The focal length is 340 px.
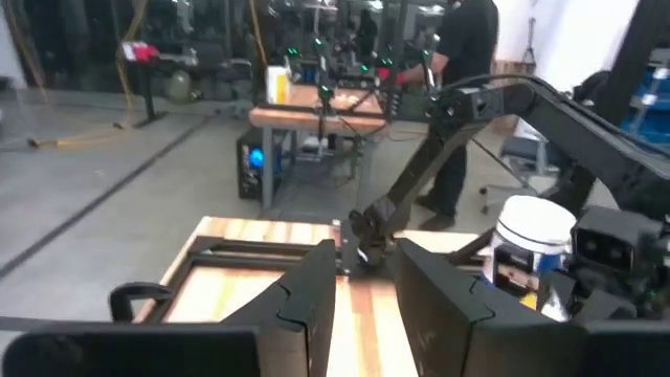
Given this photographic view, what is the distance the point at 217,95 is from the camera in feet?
15.567

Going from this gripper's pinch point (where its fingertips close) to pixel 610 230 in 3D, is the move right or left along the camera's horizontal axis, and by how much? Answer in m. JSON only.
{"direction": "right", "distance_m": 0.220}

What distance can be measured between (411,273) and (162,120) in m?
4.989

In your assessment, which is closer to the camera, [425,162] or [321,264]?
[321,264]

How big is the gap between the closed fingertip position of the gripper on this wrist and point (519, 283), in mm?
314

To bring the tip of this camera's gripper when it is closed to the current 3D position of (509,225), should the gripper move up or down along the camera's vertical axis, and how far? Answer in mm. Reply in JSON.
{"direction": "down", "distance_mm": 37}

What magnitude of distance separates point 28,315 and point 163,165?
1817 millimetres

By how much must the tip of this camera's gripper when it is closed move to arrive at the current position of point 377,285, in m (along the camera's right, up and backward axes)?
(0.070, -0.168, -0.569)

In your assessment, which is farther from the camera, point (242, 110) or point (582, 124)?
point (242, 110)

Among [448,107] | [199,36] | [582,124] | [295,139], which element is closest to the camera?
[582,124]

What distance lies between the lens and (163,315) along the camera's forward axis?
56.2cm

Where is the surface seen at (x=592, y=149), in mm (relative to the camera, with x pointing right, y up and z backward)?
(271, 45, -357)

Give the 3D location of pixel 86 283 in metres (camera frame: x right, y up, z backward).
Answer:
(-1.342, -0.489, -1.795)

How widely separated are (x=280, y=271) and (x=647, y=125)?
4922 millimetres

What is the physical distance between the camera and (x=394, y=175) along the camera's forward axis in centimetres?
320.1

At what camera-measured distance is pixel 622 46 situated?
52.9 centimetres

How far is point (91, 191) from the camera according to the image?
2672 mm

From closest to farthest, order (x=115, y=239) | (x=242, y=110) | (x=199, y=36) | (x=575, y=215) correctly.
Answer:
1. (x=575, y=215)
2. (x=115, y=239)
3. (x=199, y=36)
4. (x=242, y=110)

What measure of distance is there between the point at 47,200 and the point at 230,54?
258.5cm

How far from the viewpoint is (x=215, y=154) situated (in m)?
3.508

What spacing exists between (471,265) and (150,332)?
768 mm

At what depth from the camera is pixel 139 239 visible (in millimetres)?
2160

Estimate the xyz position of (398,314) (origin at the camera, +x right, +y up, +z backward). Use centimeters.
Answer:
(11.0, -22.2, -61.0)

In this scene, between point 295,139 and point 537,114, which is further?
point 295,139

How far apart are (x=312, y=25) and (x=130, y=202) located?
114.24 inches

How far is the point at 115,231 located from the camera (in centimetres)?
221.4

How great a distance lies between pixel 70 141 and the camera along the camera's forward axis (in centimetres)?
354.5
